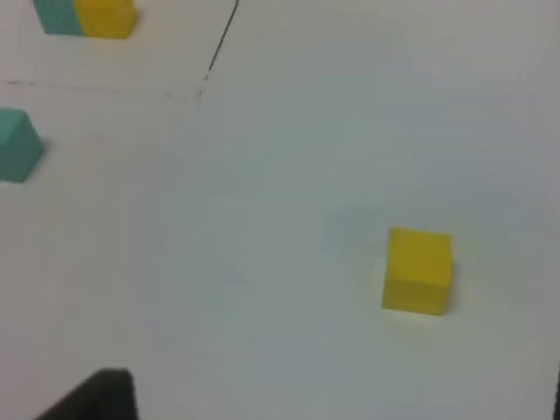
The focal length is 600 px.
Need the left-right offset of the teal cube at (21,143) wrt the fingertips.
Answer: Best guess: 22 centimeters left.
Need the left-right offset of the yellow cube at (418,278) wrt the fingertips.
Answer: Best guess: 7 centimeters right.
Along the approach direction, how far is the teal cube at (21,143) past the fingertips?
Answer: Something like 36 centimeters.
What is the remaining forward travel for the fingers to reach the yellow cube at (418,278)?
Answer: Roughly 24 centimeters ahead of the tips.
